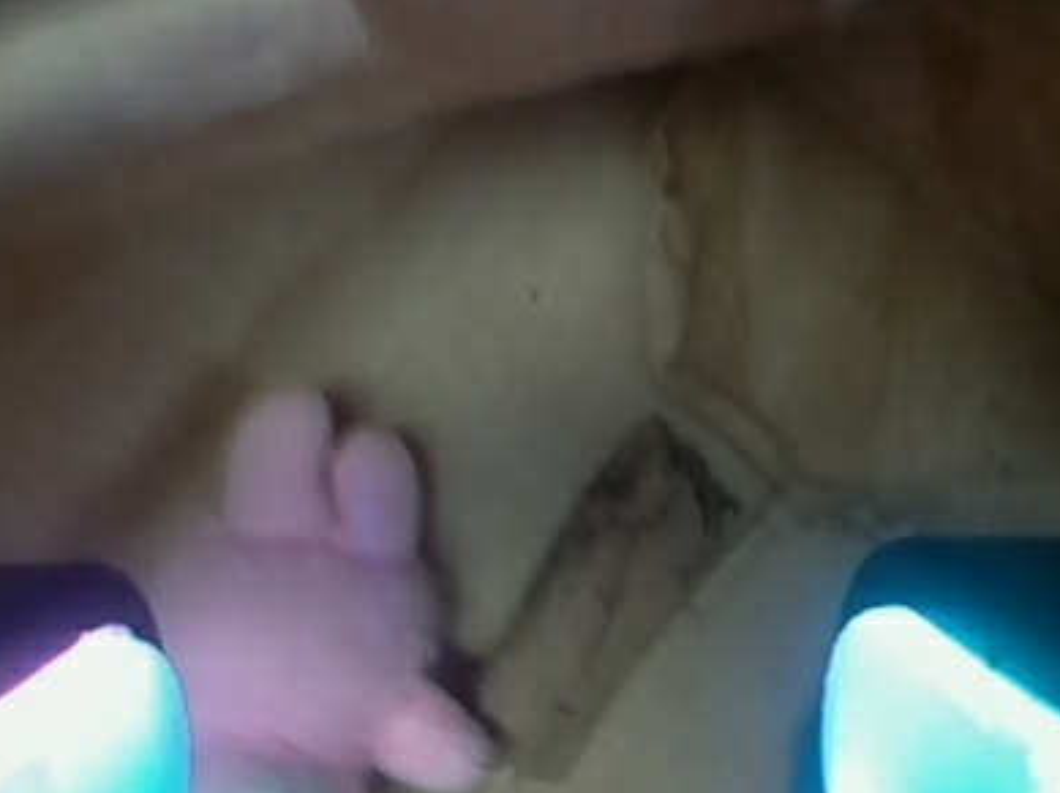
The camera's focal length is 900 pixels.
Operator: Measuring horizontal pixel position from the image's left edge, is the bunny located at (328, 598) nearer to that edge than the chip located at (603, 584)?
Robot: yes
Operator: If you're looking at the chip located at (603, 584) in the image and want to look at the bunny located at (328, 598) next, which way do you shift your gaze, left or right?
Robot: left
